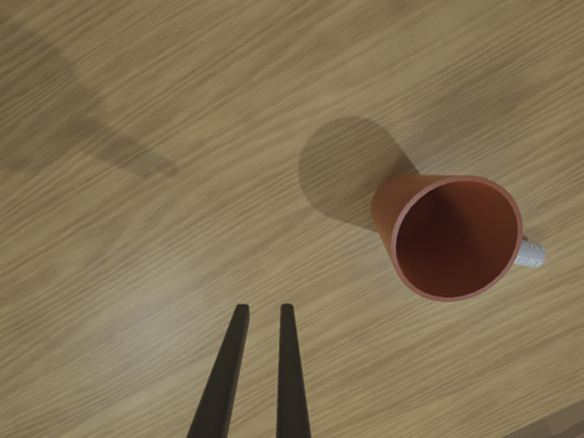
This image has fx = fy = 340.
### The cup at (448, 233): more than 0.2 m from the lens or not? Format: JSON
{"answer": true}

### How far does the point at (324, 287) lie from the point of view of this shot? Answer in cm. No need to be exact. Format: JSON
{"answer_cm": 30}

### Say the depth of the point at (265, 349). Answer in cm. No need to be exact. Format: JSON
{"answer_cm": 31}

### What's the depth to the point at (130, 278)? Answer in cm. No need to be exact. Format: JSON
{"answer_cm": 29}

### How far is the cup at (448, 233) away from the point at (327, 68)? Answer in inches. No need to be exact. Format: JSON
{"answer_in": 6}

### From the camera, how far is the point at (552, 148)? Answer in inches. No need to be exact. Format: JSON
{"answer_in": 11}

